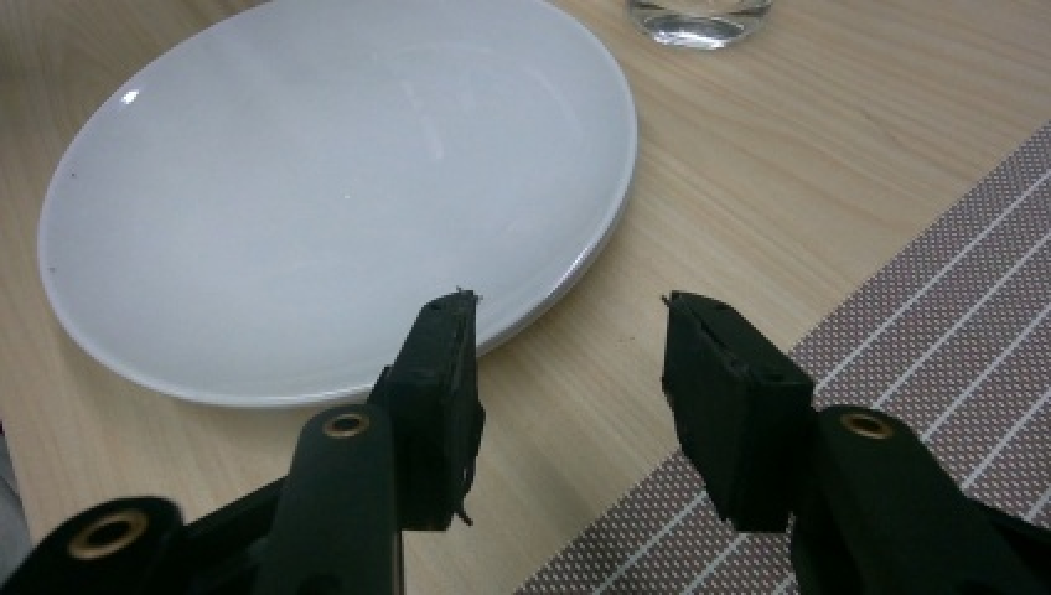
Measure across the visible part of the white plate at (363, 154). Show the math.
True size ≈ 19.0 cm
Opposite edges: (45, 203), (623, 203)
Size in pixels = 623 - 45 = 578 px
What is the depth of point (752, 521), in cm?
7.4
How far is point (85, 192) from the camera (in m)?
0.185
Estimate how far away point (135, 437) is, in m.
0.158
